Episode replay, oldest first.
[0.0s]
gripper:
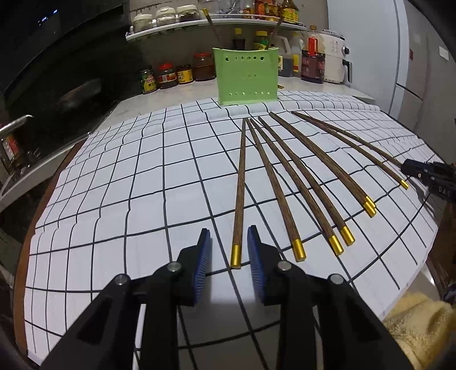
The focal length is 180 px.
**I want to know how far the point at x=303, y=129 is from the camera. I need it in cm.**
Roughly 25.2 centimeters.

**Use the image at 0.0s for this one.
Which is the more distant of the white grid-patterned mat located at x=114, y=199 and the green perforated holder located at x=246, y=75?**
The more distant is the green perforated holder.

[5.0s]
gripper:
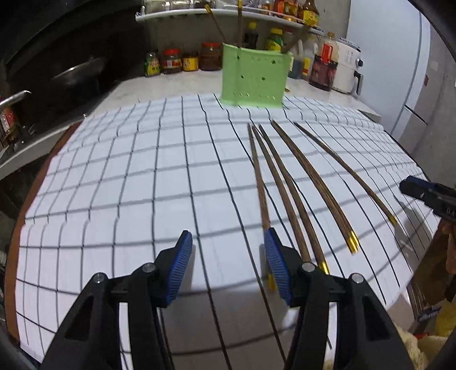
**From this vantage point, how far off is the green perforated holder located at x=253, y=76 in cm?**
Around 29.3 centimeters.

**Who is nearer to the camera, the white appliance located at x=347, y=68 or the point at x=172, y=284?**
The closer one is the point at x=172, y=284.

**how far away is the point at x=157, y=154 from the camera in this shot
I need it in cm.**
Somewhere near 21.6 centimeters.

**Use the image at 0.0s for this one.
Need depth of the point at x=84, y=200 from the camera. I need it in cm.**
The point at x=84, y=200 sits about 17.0 centimeters away.

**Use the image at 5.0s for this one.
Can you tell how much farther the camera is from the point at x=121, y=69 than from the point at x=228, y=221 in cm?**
37.4 centimeters.

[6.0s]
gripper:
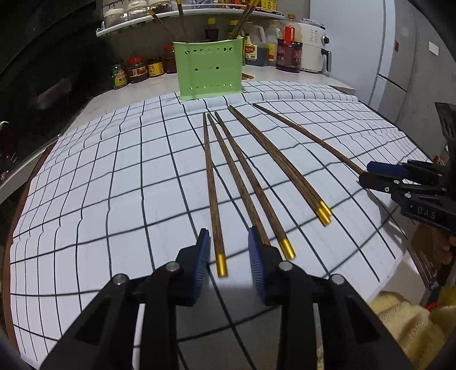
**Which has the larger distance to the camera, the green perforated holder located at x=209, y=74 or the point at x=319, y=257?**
The green perforated holder located at x=209, y=74 is the more distant one.

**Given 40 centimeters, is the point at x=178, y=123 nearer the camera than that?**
yes

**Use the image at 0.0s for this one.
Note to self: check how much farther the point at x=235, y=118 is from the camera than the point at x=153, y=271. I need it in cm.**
17.9 centimeters farther.

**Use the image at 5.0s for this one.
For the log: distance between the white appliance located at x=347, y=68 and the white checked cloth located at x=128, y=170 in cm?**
Just about 96.6 centimeters.

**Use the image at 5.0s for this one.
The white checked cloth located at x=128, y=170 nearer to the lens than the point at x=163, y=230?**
no

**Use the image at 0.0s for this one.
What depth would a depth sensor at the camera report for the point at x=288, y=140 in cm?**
Depth: 23.0 centimeters.

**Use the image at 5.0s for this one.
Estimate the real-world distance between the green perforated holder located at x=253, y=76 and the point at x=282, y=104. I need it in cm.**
Close to 11.7 centimeters.

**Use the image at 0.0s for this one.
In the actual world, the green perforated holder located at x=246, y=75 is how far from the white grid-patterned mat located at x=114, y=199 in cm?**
About 33.3 centimeters, straight-line.

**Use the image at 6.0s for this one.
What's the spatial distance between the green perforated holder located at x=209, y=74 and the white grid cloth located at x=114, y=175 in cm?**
26.8 centimeters or so.

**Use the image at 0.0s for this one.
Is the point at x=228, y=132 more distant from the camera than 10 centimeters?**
yes

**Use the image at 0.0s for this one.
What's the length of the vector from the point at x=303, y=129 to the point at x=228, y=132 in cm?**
approx 12.3 centimeters

